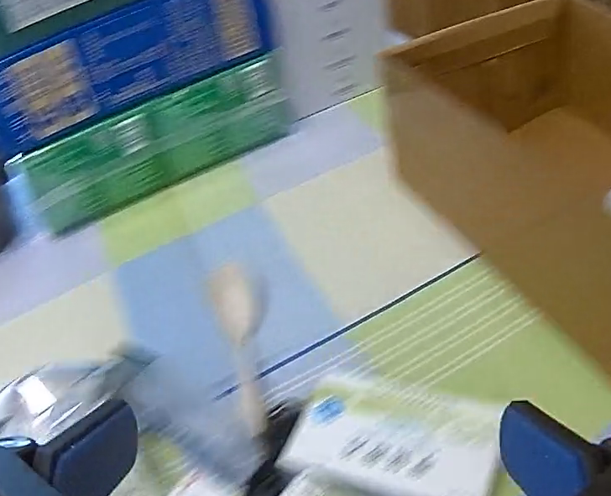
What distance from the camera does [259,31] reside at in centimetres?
58.5

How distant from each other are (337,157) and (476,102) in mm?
141

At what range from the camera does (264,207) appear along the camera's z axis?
1.825 feet

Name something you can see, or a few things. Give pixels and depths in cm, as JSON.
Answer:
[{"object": "wooden spoon", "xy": [241, 326], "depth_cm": 45.6}, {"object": "white box", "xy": [323, 16], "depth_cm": 62.3}, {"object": "white-green carton", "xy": [400, 452], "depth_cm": 35.3}]

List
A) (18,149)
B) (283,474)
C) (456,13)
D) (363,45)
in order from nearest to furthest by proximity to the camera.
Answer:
(283,474), (18,149), (363,45), (456,13)

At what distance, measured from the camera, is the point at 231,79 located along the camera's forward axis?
595 millimetres

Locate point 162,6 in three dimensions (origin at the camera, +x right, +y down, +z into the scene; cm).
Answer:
(-12.8, -21.6, 52.4)

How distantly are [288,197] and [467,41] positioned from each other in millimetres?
213

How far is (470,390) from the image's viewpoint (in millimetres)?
385

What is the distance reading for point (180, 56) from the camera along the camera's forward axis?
0.56m

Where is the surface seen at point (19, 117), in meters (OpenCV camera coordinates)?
(-0.254, -0.117, 0.510)

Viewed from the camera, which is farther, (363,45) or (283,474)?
(363,45)

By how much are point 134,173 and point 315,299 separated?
238mm

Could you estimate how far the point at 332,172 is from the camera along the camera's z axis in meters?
0.58

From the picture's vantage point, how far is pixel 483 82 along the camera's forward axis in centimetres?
55.8

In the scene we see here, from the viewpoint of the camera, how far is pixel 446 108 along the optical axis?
425 millimetres

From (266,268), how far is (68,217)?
0.708 ft

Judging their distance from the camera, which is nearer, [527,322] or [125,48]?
[527,322]
